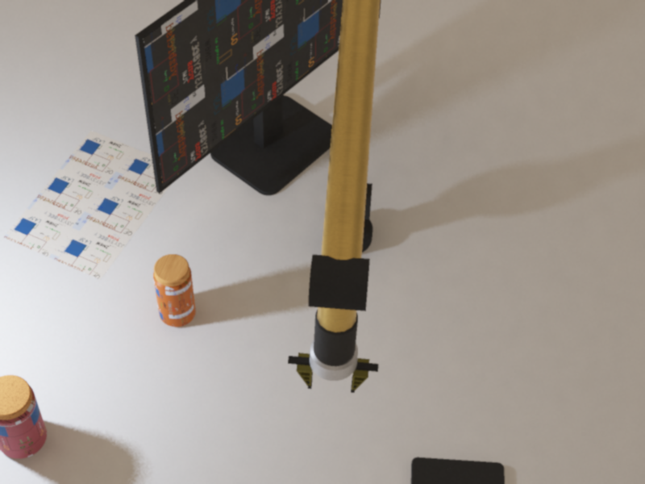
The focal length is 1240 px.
Query: What depth would a depth sensor at the camera report for pixel (128,410)? A rough figure will do.
Result: about 2.1 m
Query: What depth would a depth sensor at the camera report for pixel (127,226)? A rough figure will do.
Result: about 2.3 m
Query: What depth would a depth sensor at the camera report for pixel (67,160)? A rough figure will do.
Result: about 2.4 m
Query: What depth would a depth sensor at the camera report for pixel (141,245)? A rough figure will do.
Result: about 2.3 m
Query: What depth would a depth sensor at the camera report for the monitor at (235,85)? A rough figure will do.
Result: about 2.2 m
